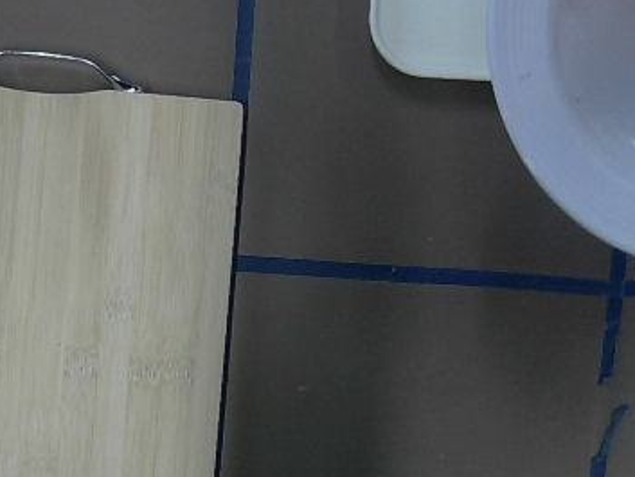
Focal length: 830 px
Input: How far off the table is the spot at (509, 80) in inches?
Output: 4.5 in
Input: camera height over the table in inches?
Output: 19.9 in
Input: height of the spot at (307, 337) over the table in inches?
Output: 0.0 in
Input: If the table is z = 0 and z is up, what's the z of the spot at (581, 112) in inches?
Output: 3.7 in
